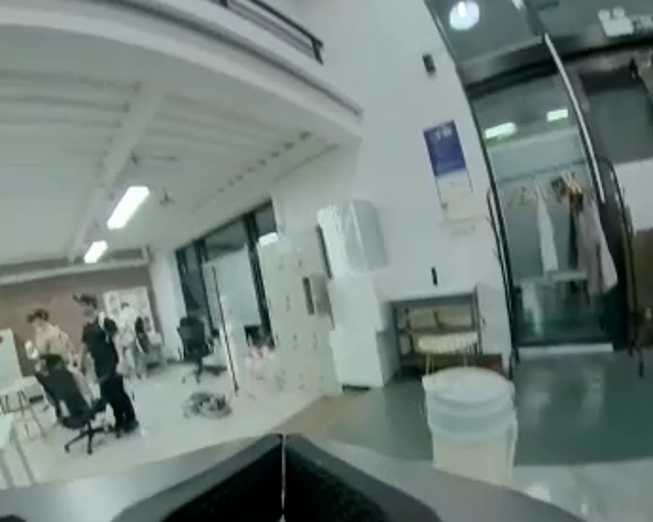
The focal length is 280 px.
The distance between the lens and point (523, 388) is 1.72 meters.
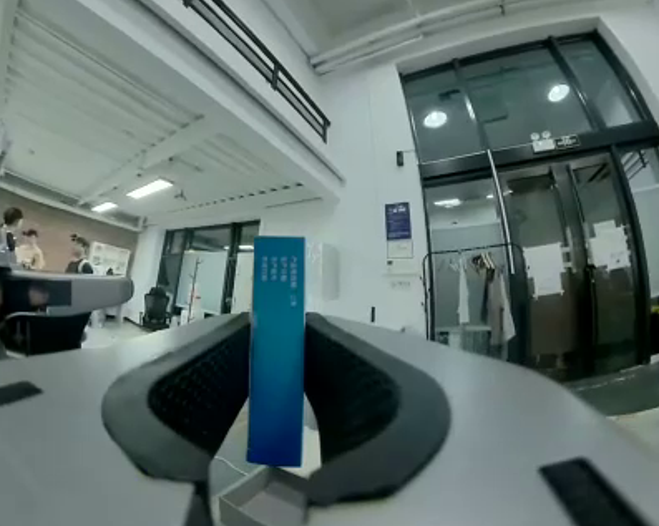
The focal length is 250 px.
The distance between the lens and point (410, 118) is 3.06 meters.
